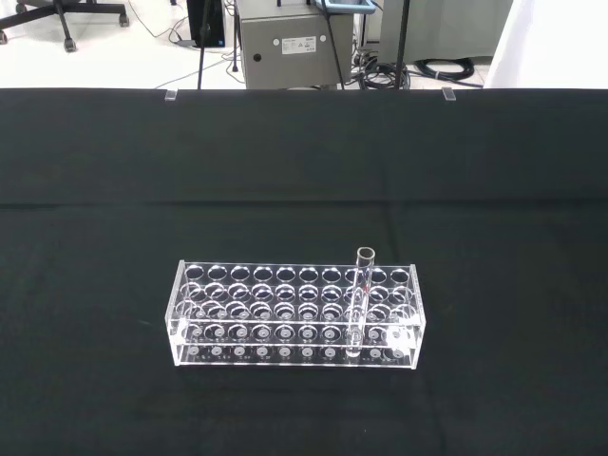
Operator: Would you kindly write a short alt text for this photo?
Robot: A transparent rack holding one clear tube on a black cloth, with equipment and cables in the background.
Operator: Work out how far the tube at (360, 300) is from the camera's viewpoint.
Robot: 572 mm.
Operator: Give an estimate of the distance between the rack at (294, 314) and the tube at (360, 300).
Robot: 71 mm.
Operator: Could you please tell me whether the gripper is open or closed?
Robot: I'm afraid no gripper is visible in this photo, so I can't tell whether it is open or closed.
Operator: Which one is less deep in the scene, point (587, 93) or the rack at (294, 314)?
Robot: The rack at (294, 314).
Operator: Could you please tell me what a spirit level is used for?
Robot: A spirit level is used to check whether a surface is perfectly horizontal or vertical.
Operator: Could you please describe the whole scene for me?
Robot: A clear rack with rows of round holes sits on a black cloth, and a single clear tube stands in it towards the right. Beyond the cloth, there is a pale floor with cables, a grey metal box-like unit and part of a wheeled chair base.
